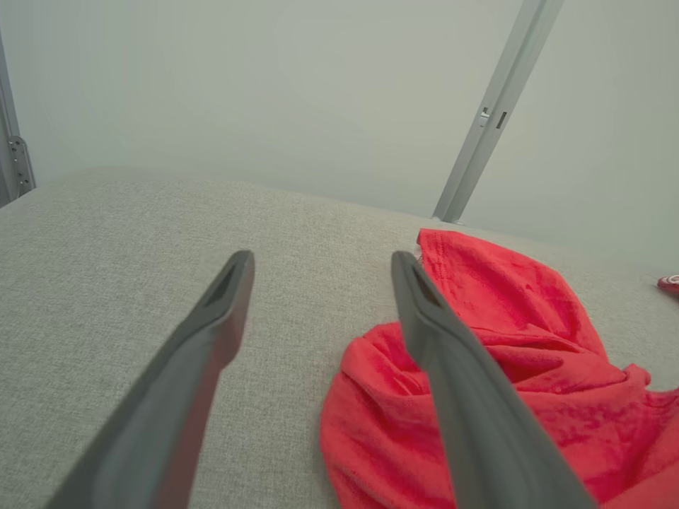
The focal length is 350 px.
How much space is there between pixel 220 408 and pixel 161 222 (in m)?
0.214

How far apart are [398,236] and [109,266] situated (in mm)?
308

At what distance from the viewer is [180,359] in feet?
0.219

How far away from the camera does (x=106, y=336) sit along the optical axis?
0.222 meters

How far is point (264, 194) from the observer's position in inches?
17.80

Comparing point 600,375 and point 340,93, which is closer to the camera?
point 600,375

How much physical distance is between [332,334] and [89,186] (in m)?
0.342

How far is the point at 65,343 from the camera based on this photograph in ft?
0.691

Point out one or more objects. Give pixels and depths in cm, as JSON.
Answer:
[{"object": "garment", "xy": [518, 367], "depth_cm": 23.2}]

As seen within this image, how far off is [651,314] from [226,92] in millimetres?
753

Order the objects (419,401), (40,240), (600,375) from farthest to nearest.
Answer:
(40,240)
(600,375)
(419,401)

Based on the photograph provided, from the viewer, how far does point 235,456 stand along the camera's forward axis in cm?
18.9

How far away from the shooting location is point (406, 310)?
0.090 meters

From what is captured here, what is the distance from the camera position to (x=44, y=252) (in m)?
0.271

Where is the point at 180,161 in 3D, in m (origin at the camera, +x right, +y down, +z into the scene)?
(-0.356, -0.208, 0.735)

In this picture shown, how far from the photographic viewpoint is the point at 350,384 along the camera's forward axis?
0.217m

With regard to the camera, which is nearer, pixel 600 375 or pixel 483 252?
pixel 600 375

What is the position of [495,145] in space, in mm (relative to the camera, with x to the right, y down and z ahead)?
(335, -236, 762)
